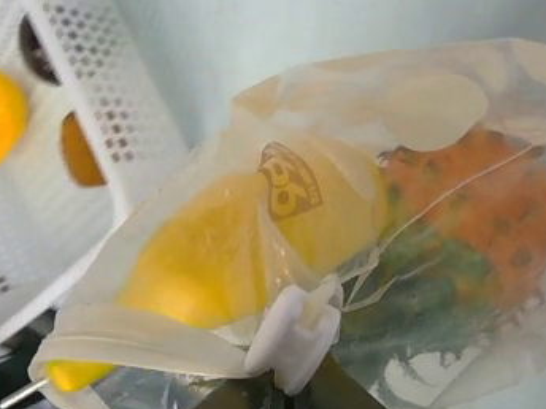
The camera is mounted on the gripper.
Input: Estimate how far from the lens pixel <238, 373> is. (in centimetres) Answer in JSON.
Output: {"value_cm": 10.4}
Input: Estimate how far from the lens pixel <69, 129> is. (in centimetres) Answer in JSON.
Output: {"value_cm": 53.3}
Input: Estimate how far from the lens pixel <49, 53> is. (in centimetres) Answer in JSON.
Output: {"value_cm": 42.1}
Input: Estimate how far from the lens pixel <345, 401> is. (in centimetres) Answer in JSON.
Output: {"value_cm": 8.9}
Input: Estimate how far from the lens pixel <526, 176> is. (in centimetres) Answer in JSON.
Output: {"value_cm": 26.8}
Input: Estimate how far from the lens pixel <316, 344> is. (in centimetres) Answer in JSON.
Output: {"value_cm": 10.7}
